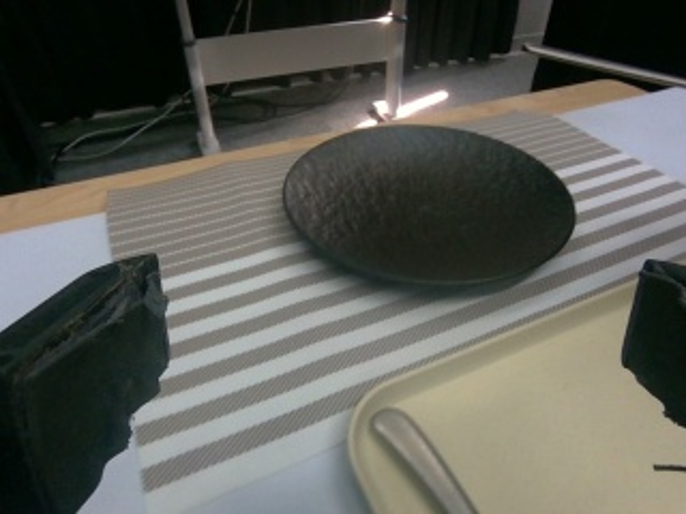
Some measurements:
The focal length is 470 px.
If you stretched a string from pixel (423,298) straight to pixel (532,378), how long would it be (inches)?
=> 3.1 in
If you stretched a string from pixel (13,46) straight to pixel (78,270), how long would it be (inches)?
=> 70.8 in
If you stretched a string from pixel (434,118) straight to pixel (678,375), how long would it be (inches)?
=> 19.5 in
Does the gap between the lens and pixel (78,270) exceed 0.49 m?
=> no
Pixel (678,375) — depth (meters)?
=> 0.078 m
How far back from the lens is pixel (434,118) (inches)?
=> 21.1 in
